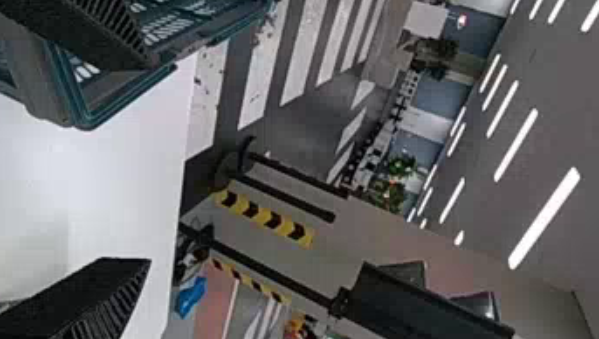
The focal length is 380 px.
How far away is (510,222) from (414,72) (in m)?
11.086

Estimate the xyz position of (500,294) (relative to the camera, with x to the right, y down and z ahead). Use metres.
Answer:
(1.412, 0.881, 2.718)

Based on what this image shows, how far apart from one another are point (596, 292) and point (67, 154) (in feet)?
10.932

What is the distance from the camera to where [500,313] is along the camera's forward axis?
2.537 meters

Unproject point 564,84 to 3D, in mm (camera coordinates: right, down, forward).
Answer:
(3459, -1109, 5023)

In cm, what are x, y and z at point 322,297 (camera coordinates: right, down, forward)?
(10.8, 62.1, 184.4)

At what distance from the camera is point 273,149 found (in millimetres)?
3714

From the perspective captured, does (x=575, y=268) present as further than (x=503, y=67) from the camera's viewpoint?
No

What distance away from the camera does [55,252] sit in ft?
1.674

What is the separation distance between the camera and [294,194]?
326.1 centimetres

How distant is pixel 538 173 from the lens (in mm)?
4578

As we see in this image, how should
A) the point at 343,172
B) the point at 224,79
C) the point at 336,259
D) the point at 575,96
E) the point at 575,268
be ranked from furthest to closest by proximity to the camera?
the point at 343,172
the point at 575,96
the point at 575,268
the point at 336,259
the point at 224,79

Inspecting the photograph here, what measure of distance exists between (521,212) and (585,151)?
112.9cm

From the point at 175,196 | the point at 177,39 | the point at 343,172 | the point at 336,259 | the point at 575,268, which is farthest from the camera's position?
the point at 343,172

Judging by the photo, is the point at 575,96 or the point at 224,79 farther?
the point at 575,96

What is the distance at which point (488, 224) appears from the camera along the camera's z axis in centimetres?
563.4

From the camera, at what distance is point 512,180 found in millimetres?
5396

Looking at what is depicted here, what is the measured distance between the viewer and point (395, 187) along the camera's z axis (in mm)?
10920

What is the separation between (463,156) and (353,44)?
622.7 centimetres

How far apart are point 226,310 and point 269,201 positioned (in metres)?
2.221

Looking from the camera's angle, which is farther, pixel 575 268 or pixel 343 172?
pixel 343 172

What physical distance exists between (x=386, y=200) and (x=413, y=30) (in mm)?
4645

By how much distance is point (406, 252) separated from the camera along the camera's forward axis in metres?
2.894
